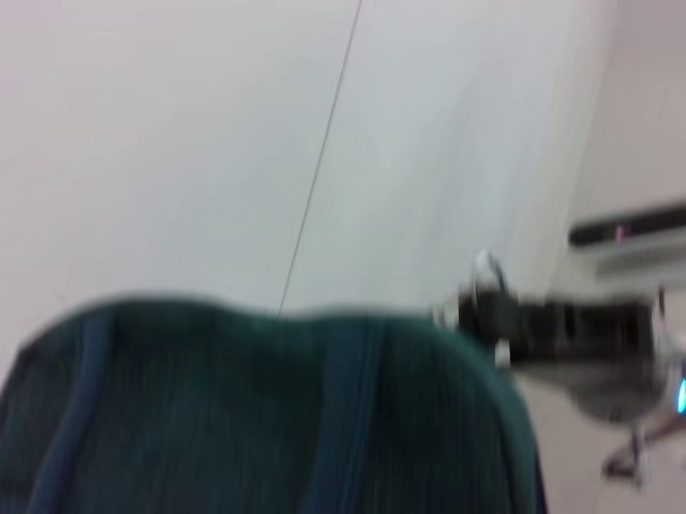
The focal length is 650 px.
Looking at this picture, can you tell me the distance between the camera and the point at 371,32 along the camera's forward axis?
742 millimetres

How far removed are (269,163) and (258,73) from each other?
0.281 feet

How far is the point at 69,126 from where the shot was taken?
459 millimetres

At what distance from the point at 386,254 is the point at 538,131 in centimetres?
58.4

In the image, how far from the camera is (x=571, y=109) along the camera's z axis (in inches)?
56.83

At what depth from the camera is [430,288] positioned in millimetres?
1018

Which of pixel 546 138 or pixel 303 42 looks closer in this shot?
pixel 303 42

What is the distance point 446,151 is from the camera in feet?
3.16

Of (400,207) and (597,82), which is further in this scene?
(597,82)

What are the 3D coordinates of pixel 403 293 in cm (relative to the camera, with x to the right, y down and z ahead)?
(9.7, 4.9, 94.3)

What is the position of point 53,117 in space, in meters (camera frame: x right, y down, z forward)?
(-0.193, -0.098, 0.448)

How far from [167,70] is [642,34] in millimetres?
1444

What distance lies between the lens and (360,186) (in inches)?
31.05

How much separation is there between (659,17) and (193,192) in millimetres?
1460

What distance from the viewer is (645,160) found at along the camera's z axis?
5.080 ft

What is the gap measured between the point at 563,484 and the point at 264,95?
49.39 inches

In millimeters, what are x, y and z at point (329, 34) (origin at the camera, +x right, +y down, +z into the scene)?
(-7, -234, 679)

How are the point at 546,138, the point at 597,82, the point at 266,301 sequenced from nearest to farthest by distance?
the point at 266,301, the point at 546,138, the point at 597,82

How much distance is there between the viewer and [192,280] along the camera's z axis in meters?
0.59

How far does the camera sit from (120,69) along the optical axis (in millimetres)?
484

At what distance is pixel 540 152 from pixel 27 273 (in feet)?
3.61

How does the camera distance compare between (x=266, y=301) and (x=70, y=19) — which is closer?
(x=70, y=19)

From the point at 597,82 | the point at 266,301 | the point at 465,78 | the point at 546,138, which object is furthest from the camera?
the point at 597,82
